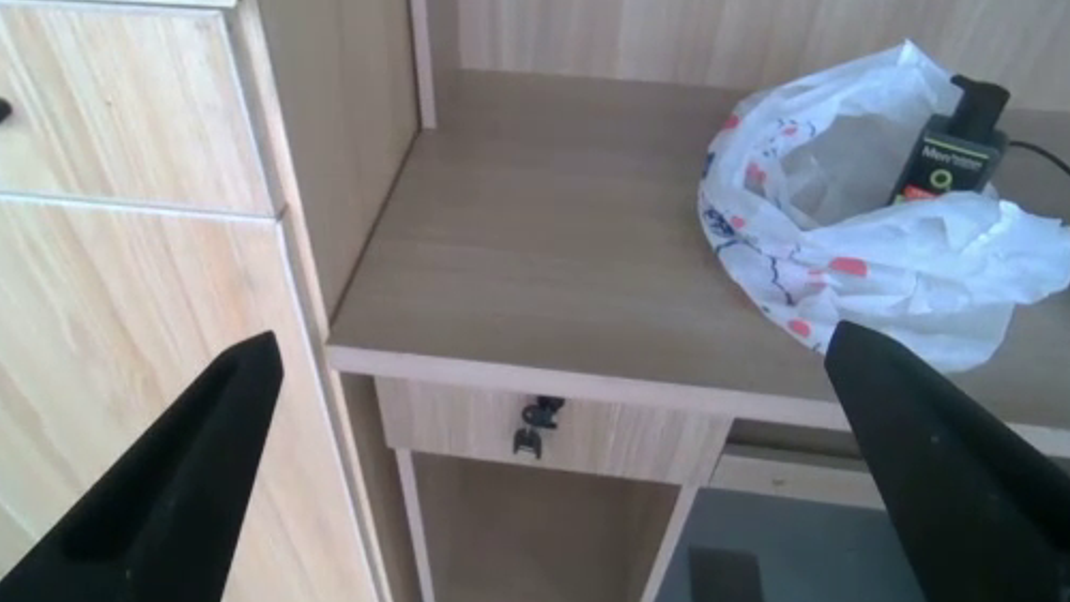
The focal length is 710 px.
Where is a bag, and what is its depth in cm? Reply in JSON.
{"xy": [921, 271], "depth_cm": 47.6}
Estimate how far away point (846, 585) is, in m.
1.101
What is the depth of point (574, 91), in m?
0.761
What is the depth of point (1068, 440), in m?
0.495
